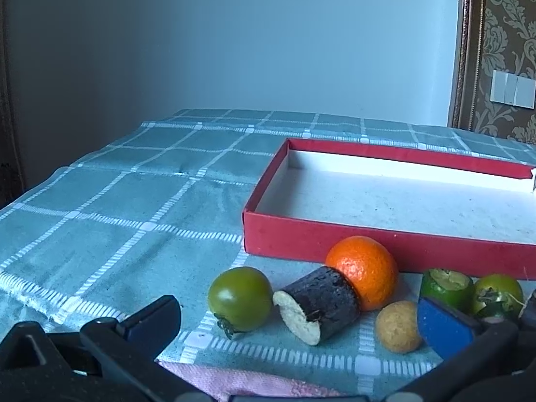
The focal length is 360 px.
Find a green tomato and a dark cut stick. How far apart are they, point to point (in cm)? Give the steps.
Green tomato: pixel (241, 294), depth ≈ 17.9 cm
Dark cut stick: pixel (316, 305), depth ≈ 17.2 cm
Difference in the image plane ≈ 3.8 cm
Depth difference = 17.9 - 17.2 = 0.7 cm
Distance = √(difference in the image plane² + depth difference²) = √(3.8² + 0.7²) = 3.9 cm
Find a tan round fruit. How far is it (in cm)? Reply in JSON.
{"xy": [397, 333], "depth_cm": 17.0}
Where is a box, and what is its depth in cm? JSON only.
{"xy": [472, 215], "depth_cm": 32.5}
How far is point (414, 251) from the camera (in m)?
0.230
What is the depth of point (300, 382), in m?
0.143
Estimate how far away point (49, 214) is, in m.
0.291
